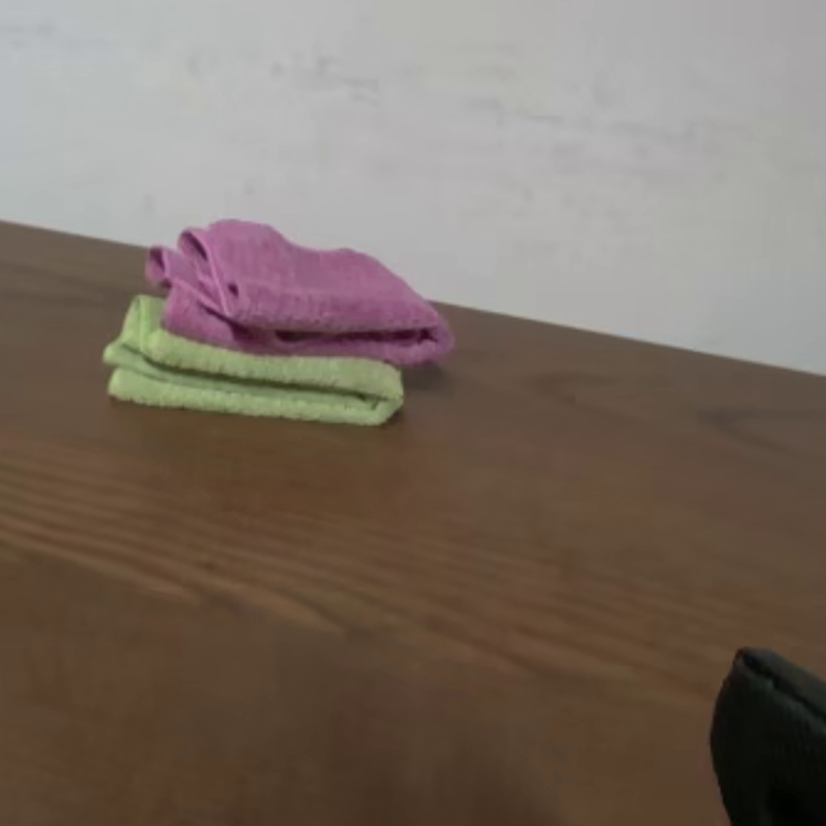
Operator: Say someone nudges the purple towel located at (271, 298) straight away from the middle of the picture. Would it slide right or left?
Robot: left
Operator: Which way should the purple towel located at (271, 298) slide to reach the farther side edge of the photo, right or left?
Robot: right
